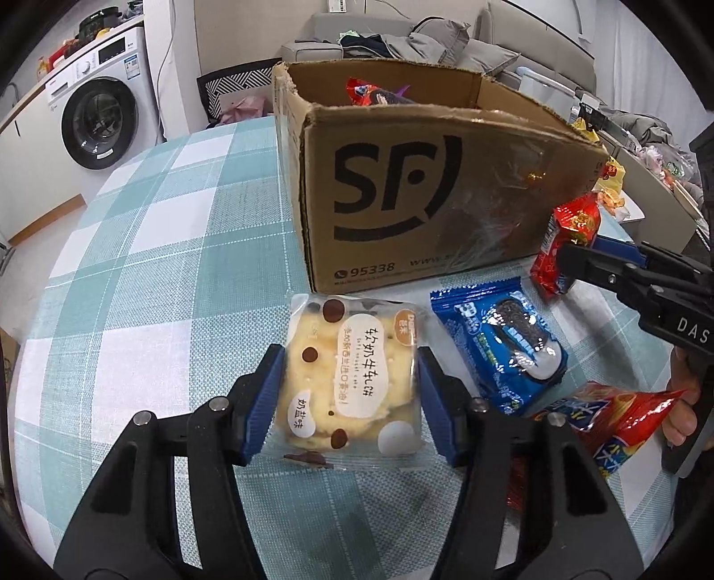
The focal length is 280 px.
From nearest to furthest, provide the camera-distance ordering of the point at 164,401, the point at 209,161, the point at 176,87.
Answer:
the point at 164,401 < the point at 209,161 < the point at 176,87

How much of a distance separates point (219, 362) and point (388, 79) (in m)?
0.308

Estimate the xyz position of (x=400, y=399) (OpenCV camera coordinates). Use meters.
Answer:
(0.022, 0.052, 0.109)

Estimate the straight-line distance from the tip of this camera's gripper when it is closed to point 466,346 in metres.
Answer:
0.076

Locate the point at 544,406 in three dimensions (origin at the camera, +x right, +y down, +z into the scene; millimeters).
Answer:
(134, 88, 139)

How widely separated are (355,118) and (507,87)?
26.1 cm

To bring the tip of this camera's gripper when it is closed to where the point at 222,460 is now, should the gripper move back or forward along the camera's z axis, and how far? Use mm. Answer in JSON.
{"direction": "back", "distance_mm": 79}

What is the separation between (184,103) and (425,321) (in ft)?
5.926

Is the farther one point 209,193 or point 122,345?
point 209,193

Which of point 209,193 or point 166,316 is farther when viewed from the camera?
point 209,193

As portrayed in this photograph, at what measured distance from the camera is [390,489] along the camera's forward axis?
0.384ft

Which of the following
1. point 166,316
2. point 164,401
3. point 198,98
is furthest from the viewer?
point 198,98

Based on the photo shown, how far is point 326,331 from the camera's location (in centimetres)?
12.4

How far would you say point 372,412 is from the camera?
4.13 inches

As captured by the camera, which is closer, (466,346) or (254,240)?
(466,346)

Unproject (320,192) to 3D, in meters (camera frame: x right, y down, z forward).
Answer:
(-0.013, -0.040, 0.123)

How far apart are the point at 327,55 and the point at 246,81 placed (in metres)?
0.979

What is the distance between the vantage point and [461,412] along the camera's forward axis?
0.232ft

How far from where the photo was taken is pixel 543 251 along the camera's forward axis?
0.595ft

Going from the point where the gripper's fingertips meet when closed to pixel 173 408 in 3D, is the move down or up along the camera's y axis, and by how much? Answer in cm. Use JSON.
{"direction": "down", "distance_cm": 5.0}

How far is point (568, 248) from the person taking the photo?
0.146 meters

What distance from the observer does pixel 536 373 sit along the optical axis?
12.0 cm

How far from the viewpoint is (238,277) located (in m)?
0.207

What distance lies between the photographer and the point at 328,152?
0.107m

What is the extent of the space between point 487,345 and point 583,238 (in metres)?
0.110

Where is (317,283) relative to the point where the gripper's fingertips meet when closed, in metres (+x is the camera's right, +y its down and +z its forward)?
(-0.021, -0.032, 0.048)

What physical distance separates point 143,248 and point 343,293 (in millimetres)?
218
